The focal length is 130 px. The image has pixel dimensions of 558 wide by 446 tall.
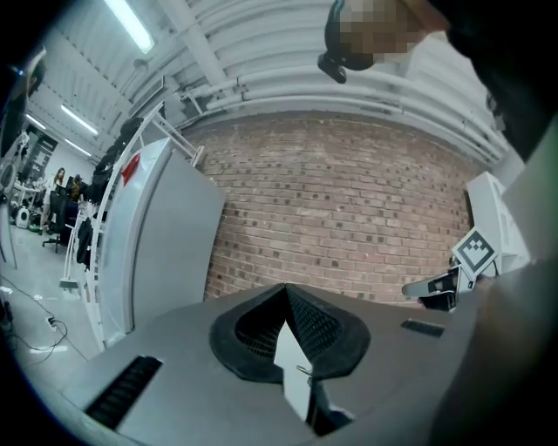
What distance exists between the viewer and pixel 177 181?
0.499m

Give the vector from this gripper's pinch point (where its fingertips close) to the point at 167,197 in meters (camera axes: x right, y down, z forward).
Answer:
(-0.507, -0.156, 0.356)

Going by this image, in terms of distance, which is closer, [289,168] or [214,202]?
[214,202]

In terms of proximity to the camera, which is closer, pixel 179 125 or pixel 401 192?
pixel 401 192

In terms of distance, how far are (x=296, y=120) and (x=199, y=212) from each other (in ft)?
3.806

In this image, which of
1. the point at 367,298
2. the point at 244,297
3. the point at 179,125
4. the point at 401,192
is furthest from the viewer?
the point at 179,125

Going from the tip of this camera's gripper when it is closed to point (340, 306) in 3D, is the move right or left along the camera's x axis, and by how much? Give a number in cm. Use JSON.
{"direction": "right", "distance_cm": 2.8}

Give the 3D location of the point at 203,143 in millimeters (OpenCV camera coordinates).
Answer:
(-902, -896, 1257)

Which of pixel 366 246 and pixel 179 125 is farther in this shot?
pixel 179 125

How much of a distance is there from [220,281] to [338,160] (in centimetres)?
121.3

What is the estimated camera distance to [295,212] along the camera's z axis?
2.758 feet

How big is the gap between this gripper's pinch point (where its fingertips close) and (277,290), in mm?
19

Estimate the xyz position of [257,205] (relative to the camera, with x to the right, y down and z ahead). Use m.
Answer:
(-0.169, -0.109, 0.905)

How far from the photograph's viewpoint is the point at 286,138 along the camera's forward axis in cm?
102.3

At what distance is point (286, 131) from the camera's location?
1043 mm

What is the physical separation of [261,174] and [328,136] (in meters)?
0.641

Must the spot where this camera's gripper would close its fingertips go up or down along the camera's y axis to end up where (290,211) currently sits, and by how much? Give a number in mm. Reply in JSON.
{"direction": "up", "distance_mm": 115}

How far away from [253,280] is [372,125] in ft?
5.312

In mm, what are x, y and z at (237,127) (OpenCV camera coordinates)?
(-477, -1006, 1204)

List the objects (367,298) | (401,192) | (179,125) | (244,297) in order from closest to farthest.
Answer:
(244,297) < (367,298) < (401,192) < (179,125)

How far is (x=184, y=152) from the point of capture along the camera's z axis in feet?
3.283

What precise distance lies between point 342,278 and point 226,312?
78.4cm

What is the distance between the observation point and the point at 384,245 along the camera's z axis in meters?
0.679

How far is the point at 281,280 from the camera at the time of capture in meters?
0.751

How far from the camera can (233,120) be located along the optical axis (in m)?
1.266

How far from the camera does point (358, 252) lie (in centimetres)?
70.5

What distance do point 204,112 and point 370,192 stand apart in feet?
6.210
